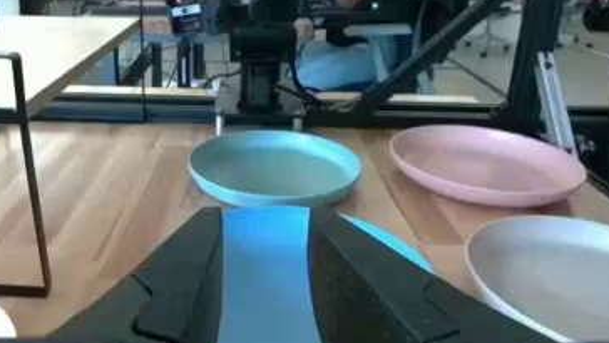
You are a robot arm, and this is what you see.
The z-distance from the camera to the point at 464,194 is 0.567 m.
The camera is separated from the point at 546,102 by 0.762 m.
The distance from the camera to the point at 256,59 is 0.731 m.
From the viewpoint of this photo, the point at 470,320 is 0.068 m away.
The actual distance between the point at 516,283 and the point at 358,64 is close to 1.948 m.
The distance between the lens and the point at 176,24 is 0.587 m.
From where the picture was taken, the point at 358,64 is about 2.319 m away.
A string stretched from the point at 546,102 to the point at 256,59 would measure 0.386 m.
